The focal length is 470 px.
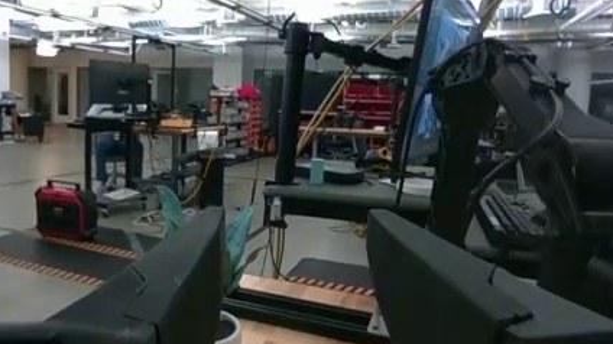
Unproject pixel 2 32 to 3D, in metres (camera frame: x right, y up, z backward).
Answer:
(-3.428, 1.568, -4.831)

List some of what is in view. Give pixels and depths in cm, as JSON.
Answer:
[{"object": "table", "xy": [288, 288], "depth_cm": 86.5}]

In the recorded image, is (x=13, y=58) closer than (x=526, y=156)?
No

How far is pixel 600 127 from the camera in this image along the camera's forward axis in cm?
38.7

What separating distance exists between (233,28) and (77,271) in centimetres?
332.6

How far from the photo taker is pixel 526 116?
433mm

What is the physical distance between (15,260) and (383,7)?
4.21 metres

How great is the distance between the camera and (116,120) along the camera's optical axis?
4.05 meters

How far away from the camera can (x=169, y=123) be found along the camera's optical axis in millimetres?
4559

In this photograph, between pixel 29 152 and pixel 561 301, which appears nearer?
pixel 561 301

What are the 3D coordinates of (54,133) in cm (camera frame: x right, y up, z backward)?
(-311.5, 46.8, -544.8)

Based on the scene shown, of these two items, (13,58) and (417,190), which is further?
(13,58)

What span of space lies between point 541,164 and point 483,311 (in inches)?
14.13

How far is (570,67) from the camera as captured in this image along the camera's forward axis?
5165 millimetres

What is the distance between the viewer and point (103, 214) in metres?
4.08

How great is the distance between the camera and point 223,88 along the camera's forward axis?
16.962 ft

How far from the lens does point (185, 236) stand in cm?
8.8

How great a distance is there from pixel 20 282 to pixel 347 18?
4045mm
